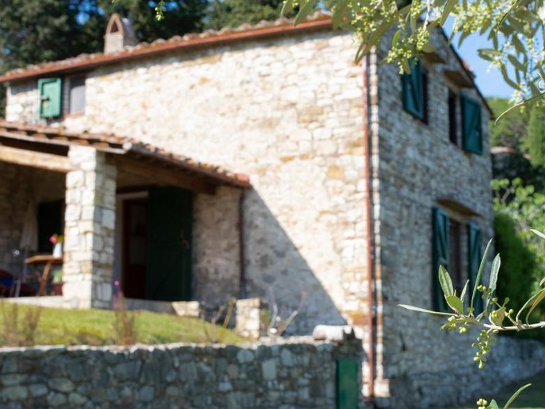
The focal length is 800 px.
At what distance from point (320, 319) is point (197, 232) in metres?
2.46

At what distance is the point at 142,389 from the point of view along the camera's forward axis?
7332 millimetres

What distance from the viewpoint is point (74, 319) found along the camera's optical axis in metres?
8.60

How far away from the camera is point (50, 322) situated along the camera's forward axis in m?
8.19

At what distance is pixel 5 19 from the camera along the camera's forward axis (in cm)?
2388

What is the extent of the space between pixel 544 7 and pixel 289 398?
6.43 meters

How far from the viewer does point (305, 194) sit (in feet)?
37.0

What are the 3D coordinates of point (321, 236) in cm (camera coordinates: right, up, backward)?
(68, -45, -1109)

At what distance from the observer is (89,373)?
6.94m

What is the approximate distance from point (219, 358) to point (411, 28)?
232 inches

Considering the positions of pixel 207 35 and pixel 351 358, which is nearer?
pixel 351 358

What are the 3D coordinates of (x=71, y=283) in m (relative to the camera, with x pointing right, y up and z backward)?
(-2.42, -0.96, -9.72)

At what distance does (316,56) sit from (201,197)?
9.02 ft

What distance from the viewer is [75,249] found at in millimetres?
9751

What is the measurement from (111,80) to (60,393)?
7605 millimetres

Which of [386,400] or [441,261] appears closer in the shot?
[386,400]

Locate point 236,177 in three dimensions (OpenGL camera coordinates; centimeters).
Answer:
(-52, 39, -1159)

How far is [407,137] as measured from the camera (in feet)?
39.2

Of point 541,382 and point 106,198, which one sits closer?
point 106,198

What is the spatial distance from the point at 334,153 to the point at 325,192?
1.88 feet

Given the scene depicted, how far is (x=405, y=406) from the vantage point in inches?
430
